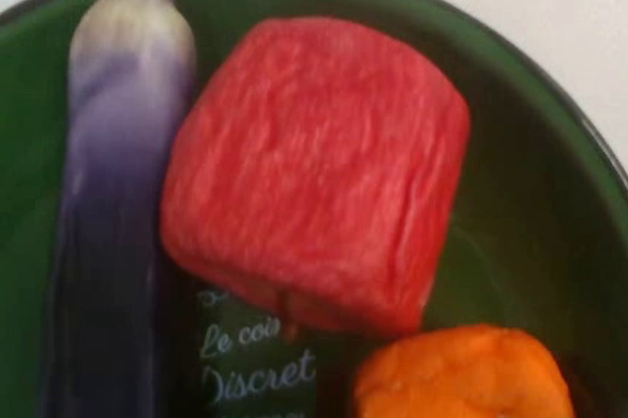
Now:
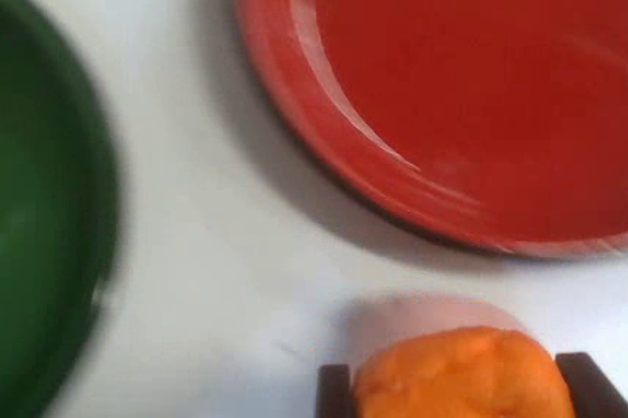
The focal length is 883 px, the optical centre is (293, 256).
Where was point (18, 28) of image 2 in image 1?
[556, 157]
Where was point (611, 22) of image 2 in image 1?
out of view
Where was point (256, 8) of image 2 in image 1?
out of view
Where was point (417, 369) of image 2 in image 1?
moved
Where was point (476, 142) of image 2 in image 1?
out of view
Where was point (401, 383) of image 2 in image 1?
moved
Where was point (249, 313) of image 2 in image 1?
out of view
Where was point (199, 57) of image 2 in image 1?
out of view
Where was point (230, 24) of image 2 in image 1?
out of view
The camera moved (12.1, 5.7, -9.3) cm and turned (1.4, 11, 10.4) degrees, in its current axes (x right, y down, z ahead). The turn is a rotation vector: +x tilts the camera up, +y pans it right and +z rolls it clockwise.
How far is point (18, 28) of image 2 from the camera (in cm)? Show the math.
Same point in image 1: (556, 157)
Lens distortion: small
With the camera's turn undone = (556, 157) rotated by (-1.4, -11, -10.4) degrees = (361, 153)
Parallax in x = 361 - 18 = 343 px
Pixels from centre = 361 - 293 = 68 px
Depth = (focal length * move right - pixels from centre * move ahead) / parallax = (883 * 12.1 - 68 * (-9.3)) / 343 = (10684.3 - (-632.4)) / 343 = 11316.7 / 343 = 33.0 cm
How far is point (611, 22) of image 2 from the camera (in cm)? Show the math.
Same point in image 1: out of view, so can't triangulate
Estimated depth ~ 36.1 cm
